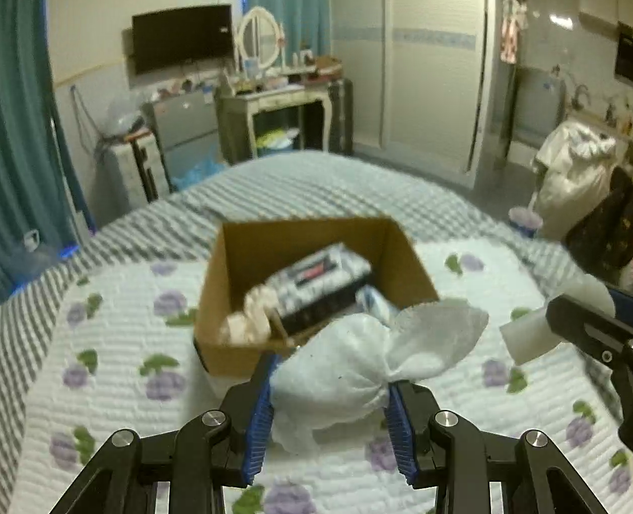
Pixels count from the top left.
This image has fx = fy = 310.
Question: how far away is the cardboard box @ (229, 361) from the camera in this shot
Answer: about 0.23 meters

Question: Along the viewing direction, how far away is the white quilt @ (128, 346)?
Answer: about 0.33 meters

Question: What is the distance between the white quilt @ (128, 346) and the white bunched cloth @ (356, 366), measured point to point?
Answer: about 0.35 meters

